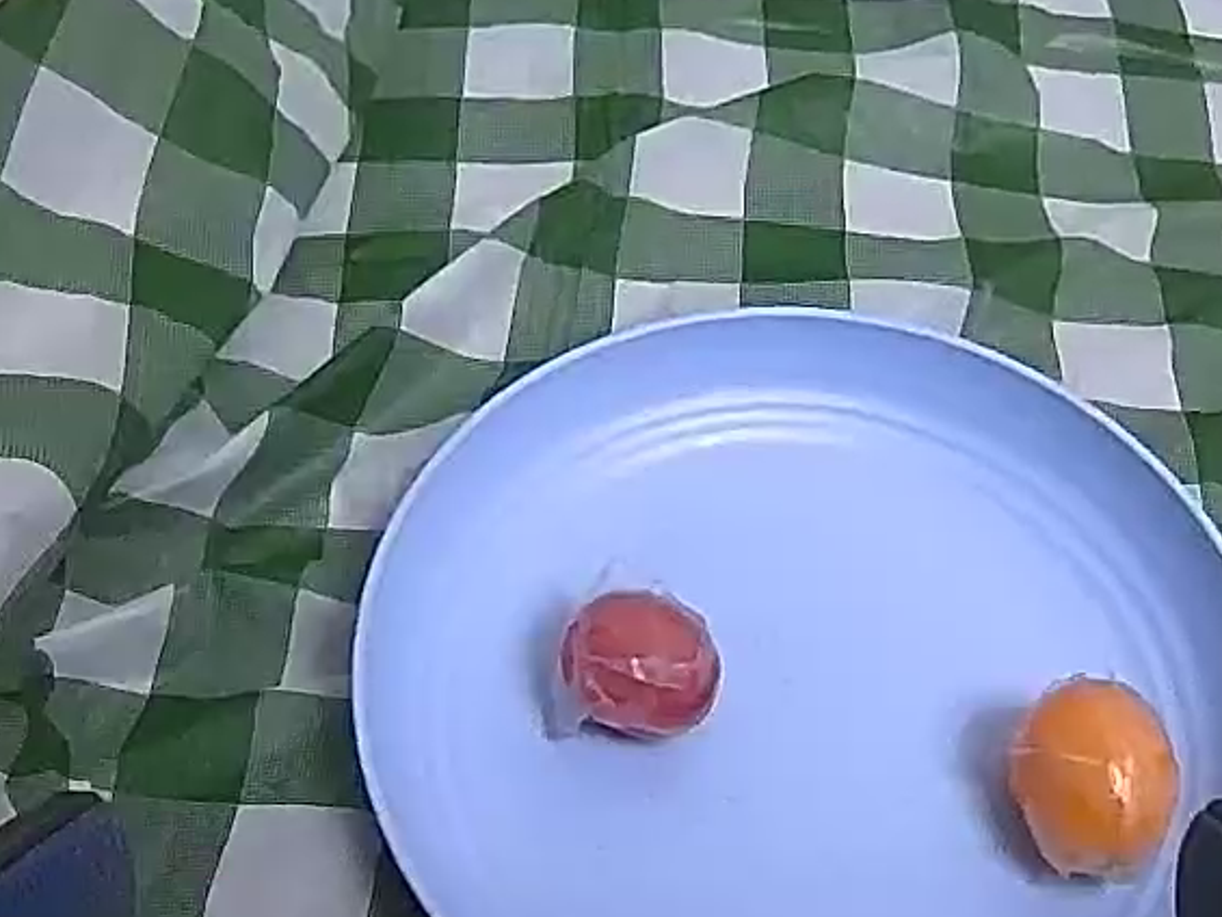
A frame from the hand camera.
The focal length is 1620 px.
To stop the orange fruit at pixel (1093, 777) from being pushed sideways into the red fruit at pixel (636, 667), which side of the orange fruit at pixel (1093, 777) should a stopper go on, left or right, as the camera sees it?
left
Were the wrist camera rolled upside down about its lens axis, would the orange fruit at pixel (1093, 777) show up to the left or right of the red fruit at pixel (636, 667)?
left
